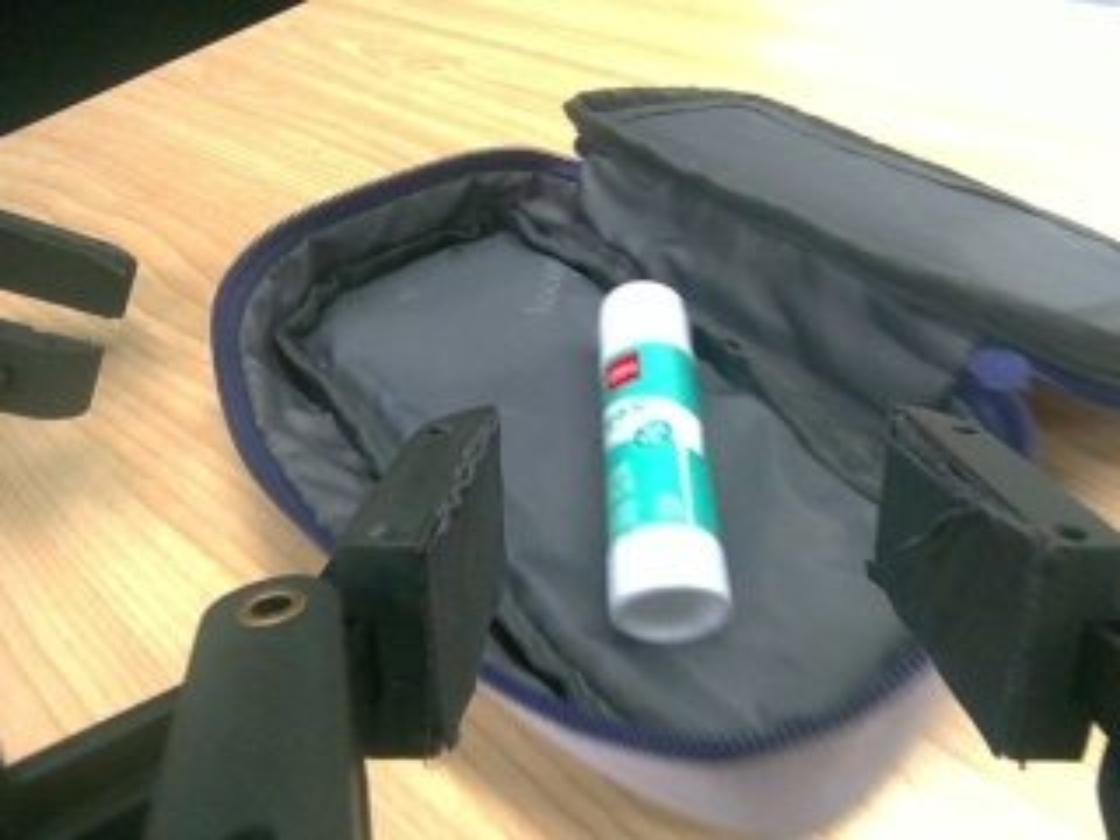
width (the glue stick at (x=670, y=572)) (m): 0.022
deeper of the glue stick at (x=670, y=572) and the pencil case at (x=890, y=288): pencil case
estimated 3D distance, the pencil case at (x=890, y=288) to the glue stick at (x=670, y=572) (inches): 3.6
